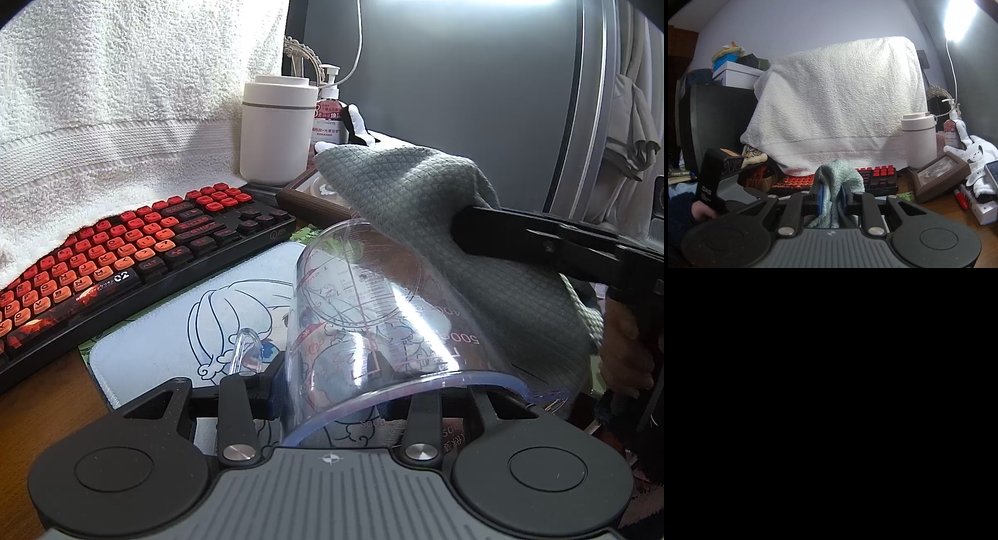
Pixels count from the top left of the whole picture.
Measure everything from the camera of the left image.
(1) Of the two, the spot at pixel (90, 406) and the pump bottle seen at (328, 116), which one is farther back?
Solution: The pump bottle seen at (328, 116)
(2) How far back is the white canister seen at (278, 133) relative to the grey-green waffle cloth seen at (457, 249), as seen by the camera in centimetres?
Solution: Roughly 20.5 cm
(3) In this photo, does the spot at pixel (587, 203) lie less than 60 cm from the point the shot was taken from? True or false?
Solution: False
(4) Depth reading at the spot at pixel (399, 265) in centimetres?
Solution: Roughly 11.6 cm
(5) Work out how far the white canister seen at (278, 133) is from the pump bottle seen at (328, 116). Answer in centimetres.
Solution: Roughly 11.8 cm
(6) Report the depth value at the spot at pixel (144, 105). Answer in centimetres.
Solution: Roughly 23.3 cm
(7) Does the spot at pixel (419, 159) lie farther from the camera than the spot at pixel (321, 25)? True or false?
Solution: False
